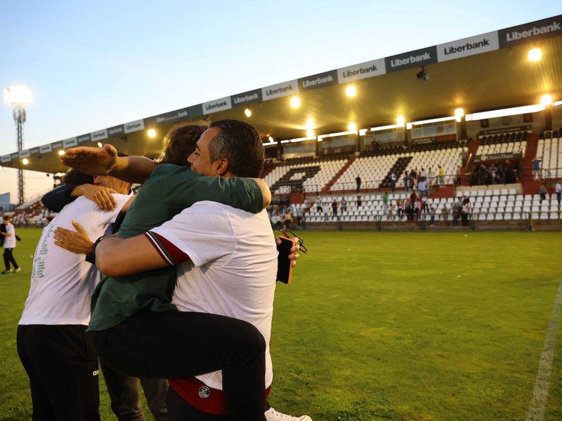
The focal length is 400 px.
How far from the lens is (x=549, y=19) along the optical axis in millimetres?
15268

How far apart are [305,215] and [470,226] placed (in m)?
9.96

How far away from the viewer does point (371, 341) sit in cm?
446

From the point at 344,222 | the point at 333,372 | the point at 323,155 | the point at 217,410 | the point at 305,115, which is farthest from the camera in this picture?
the point at 323,155

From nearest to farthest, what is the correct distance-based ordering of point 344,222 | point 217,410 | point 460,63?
1. point 217,410
2. point 460,63
3. point 344,222

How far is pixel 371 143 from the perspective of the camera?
37030mm

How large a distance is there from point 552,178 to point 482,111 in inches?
356

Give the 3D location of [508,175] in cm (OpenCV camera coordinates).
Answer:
(1307, -200, 2362)

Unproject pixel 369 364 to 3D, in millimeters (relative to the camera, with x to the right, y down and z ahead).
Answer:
(829, 1445, 3806)

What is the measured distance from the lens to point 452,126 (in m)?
34.4

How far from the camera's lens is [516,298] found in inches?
247

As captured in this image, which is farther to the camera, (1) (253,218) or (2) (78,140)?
(2) (78,140)

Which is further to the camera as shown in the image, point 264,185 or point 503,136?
point 503,136

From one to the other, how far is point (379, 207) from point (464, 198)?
524 cm

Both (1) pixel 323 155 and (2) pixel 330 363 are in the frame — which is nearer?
(2) pixel 330 363

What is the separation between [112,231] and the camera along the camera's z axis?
2.24 metres

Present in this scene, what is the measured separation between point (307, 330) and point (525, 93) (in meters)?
27.0

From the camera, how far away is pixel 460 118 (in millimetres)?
31755

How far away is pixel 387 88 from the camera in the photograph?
2276 centimetres

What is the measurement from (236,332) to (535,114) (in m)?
37.6

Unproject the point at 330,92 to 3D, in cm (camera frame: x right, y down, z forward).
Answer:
(283, -674, 2315)

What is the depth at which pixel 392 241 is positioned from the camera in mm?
15573

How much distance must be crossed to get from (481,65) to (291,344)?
19.7 m
